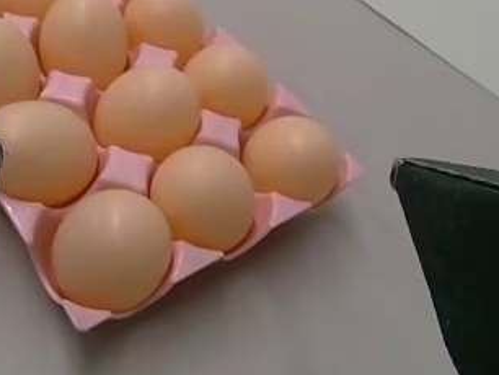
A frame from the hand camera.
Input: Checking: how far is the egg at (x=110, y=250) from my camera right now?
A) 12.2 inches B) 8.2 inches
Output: B) 8.2 inches
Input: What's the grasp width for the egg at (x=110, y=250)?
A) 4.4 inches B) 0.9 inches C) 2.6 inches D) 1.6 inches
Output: D) 1.6 inches
